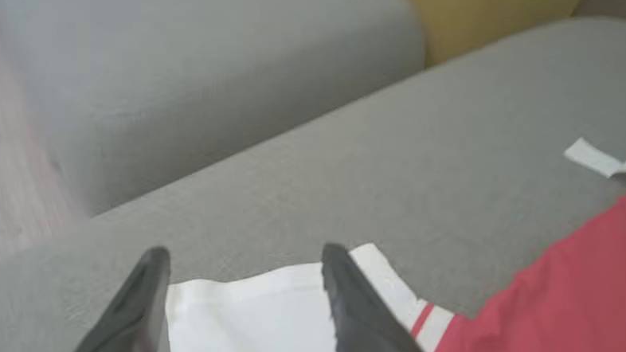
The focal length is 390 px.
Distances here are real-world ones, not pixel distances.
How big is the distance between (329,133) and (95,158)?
27.4 cm

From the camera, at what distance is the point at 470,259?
24.6cm

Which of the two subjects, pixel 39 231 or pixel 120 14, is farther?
pixel 39 231

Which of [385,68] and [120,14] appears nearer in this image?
[120,14]

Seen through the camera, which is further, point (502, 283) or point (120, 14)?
point (120, 14)

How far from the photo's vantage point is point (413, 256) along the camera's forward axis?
0.804 feet

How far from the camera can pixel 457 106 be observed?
1.261 ft

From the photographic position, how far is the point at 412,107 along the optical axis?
384mm

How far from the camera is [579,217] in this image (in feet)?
0.914

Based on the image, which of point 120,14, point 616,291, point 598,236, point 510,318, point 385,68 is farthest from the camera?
point 385,68

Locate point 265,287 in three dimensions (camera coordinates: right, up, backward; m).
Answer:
(-0.027, -0.065, -0.221)

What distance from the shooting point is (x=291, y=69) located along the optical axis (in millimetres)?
522

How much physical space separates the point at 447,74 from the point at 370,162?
181 millimetres

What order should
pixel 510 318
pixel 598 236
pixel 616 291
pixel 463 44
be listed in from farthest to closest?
1. pixel 463 44
2. pixel 598 236
3. pixel 616 291
4. pixel 510 318

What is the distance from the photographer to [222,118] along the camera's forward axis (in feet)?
1.560

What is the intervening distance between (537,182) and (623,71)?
246 millimetres

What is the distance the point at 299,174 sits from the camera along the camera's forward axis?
0.308m

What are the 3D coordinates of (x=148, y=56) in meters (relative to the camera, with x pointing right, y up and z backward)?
(-0.199, 0.147, -0.464)

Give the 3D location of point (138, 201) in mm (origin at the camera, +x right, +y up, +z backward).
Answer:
(-135, -19, -287)

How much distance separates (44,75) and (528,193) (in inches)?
22.01

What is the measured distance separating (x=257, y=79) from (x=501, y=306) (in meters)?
0.379

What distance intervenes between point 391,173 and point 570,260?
12.1 centimetres

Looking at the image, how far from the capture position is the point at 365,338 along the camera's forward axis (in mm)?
76
